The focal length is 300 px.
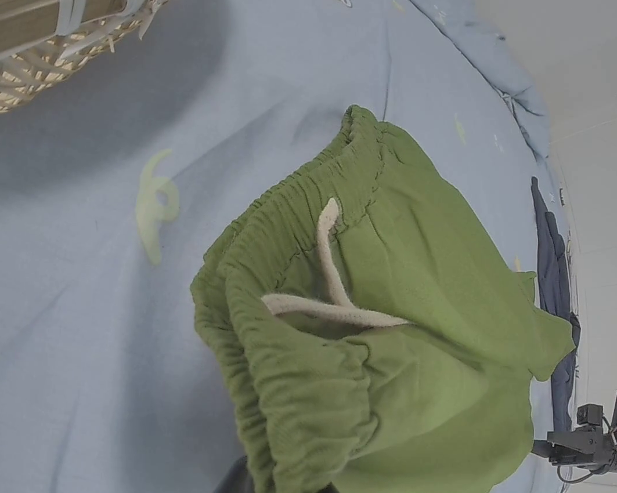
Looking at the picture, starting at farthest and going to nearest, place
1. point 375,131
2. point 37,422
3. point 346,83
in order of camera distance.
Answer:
point 346,83, point 375,131, point 37,422

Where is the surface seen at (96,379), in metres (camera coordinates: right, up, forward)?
(-0.084, -0.050, 0.093)

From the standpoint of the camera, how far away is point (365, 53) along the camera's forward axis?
0.952 feet

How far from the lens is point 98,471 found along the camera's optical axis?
0.080 m

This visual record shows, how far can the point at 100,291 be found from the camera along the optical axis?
4.11 inches

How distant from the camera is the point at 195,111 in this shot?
154 millimetres

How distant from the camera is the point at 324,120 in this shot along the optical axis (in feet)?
0.706

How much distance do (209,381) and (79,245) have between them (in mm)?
82

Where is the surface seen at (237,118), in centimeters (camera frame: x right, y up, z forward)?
(-4.0, 7.6, 17.0)

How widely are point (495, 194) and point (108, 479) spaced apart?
0.535 metres

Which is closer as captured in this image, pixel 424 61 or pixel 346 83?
pixel 346 83

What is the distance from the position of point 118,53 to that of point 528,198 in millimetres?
739

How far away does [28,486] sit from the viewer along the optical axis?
61 mm

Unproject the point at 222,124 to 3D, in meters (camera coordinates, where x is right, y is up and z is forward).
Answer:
(-0.046, 0.070, 0.162)

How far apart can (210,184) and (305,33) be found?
7.18 inches

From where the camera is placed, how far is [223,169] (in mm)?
155

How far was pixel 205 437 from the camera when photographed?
112mm

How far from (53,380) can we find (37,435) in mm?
24

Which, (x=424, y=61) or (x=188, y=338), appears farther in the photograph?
(x=424, y=61)

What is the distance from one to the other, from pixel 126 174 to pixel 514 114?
0.995m

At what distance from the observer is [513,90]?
2.331 feet

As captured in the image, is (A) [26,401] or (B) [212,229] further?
(B) [212,229]

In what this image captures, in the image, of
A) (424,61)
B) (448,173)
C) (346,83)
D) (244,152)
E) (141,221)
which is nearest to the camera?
(141,221)
